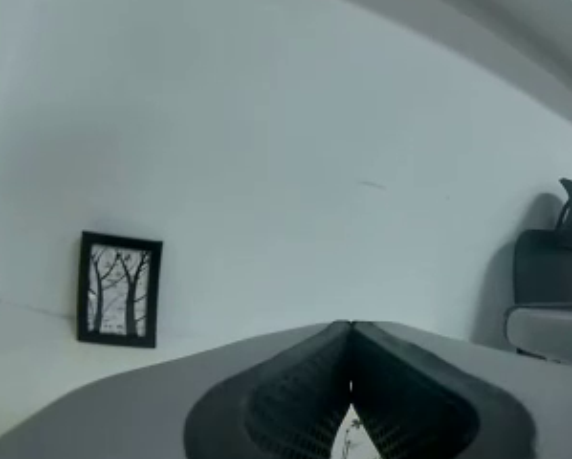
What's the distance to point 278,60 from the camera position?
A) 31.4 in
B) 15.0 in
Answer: B)
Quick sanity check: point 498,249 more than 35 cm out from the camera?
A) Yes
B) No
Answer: A)
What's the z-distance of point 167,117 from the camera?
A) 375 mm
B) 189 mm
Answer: A)
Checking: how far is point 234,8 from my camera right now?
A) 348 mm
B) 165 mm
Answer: A)
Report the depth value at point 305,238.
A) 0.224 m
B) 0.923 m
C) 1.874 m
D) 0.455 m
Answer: D)
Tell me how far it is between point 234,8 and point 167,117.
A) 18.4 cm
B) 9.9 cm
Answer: A)
